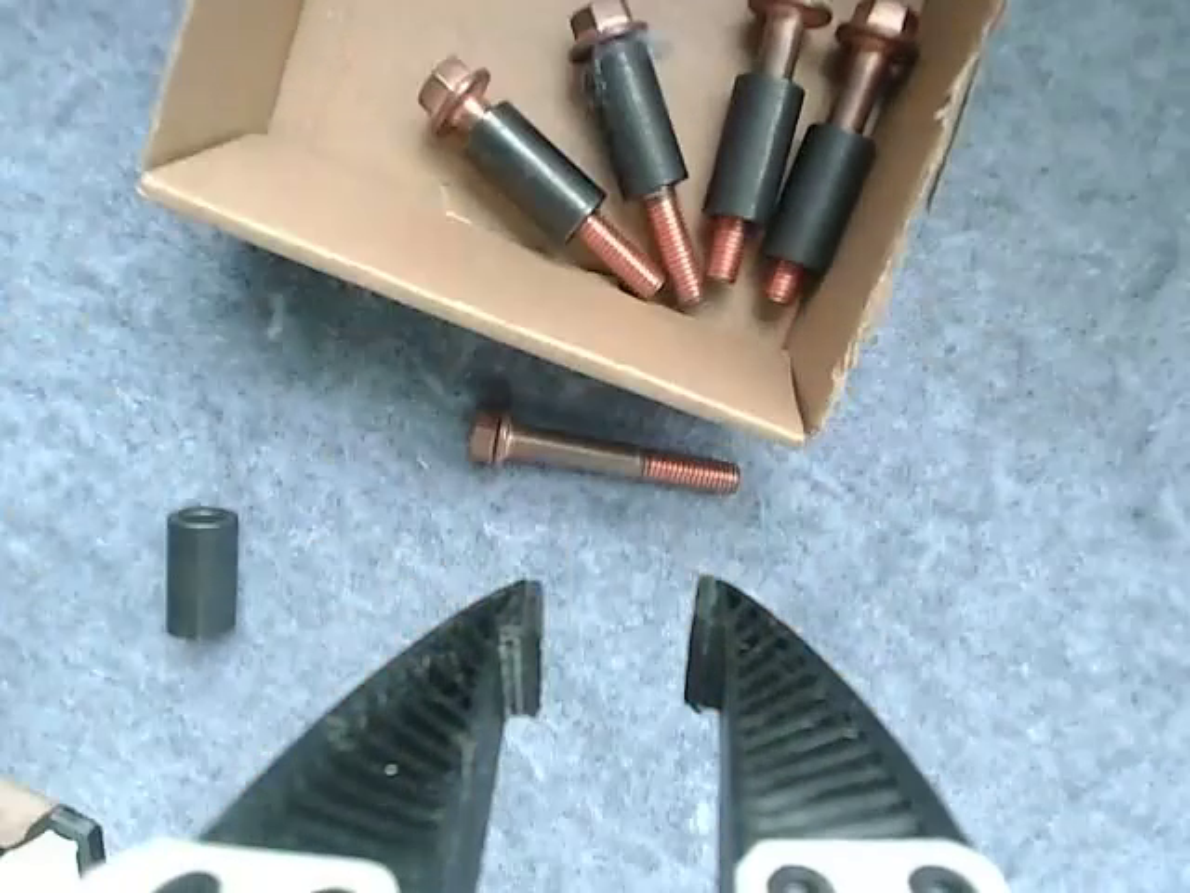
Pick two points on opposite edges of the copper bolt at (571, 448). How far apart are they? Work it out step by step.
Actual size ≈ 7.4 cm
Edge pixels: (471, 436), (739, 470)
Size in pixels = √((739 - 471)² + (470 - 436)²) = 270 px
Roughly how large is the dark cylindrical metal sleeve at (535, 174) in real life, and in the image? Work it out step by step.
Actual size ≈ 3.3 cm
Edge pixels: (479, 121), (583, 220)
Size in pixels = √((583 - 479)² + (220 - 121)²) = 144 px
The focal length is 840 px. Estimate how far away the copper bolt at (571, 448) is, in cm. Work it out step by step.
Depth = focal length · actual size / size in pixels = 840 · 7.4 / 270 = 23.0 cm
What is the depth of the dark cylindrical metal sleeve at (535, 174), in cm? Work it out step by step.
Depth = focal length · actual size / size in pixels = 840 · 3.3 / 144 = 19.2 cm
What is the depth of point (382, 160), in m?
0.218
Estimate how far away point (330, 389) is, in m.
0.232
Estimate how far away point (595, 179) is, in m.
0.220
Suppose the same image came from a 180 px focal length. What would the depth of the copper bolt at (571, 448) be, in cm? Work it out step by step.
Depth = focal length · actual size / size in pixels = 180 · 7.4 / 270 = 4.9 cm
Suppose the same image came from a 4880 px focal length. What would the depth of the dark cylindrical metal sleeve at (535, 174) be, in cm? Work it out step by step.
Depth = focal length · actual size / size in pixels = 4880 · 3.3 / 144 = 111.8 cm
